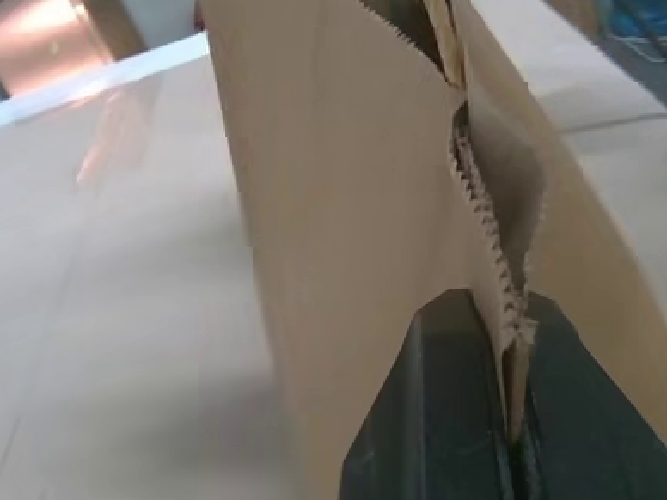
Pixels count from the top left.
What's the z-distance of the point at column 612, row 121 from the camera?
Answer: 37.0 cm
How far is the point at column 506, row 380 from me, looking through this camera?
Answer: 6.7 cm
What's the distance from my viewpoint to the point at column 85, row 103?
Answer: 71.6 cm
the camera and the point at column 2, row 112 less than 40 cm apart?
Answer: no
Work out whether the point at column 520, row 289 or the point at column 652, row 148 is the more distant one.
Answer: the point at column 652, row 148
